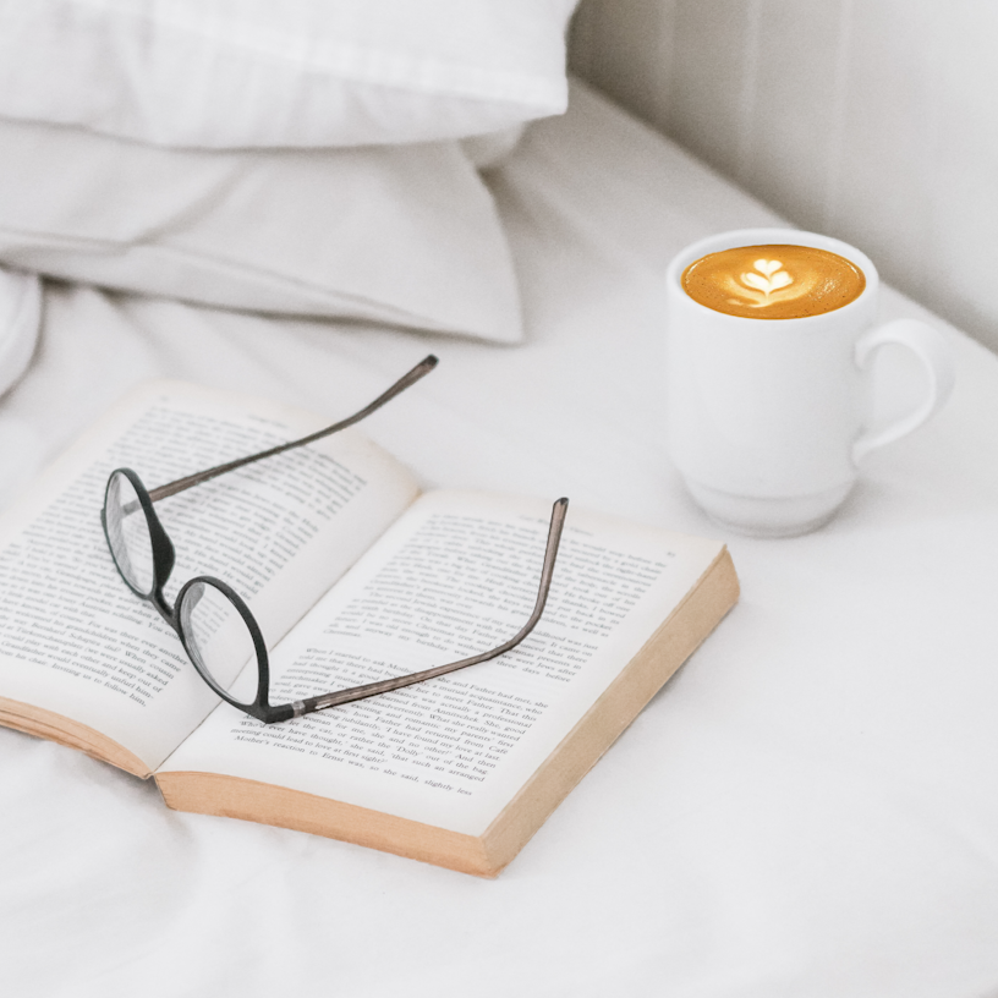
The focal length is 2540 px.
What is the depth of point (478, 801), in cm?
69.1
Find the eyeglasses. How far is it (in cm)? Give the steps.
Location: (226, 610)
Edges: (116, 566), (538, 618)
Span in pixels = sqrt((538 - 116)**2 + (618 - 566)**2) = 425 px
True span ~ 12.7 cm
Distance from the camera = focal length * true span / span in pixels = 2540 * 12.7 / 425 = 75.9 cm
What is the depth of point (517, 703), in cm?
72.2
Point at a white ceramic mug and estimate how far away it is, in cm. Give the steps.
Location: (784, 398)
Edges: (707, 511), (872, 266)
Span in pixels = sqrt((872 - 707)**2 + (511 - 266)**2) = 295 px
True span ~ 9.0 cm
Distance from the camera = focal length * true span / span in pixels = 2540 * 9.0 / 295 = 77.5 cm
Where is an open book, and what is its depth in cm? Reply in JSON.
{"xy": [321, 630], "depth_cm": 76.2}
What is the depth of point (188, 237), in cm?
90.3
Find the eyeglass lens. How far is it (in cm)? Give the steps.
Location: (130, 533)
Edges: (115, 475), (142, 593)
Span in pixels = sqrt((142 - 115)**2 + (593 - 475)**2) = 121 px
True span ~ 3.8 cm
Distance from the camera = focal length * true span / span in pixels = 2540 * 3.8 / 121 = 79.8 cm
